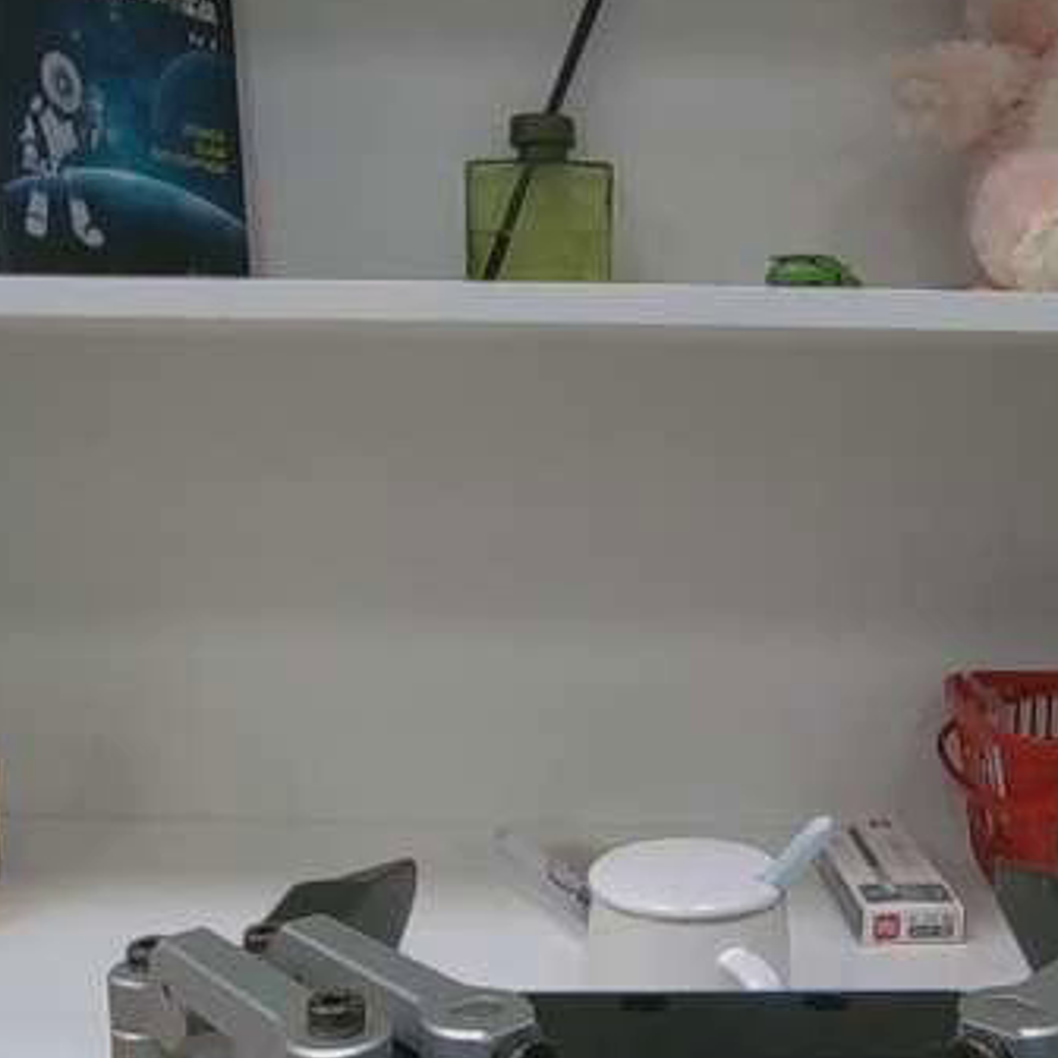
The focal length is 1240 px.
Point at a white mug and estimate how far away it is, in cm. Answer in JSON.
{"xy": [684, 911], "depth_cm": 47.1}
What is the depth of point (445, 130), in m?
0.754
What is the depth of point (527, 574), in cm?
80.0
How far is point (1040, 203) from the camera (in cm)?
58.4
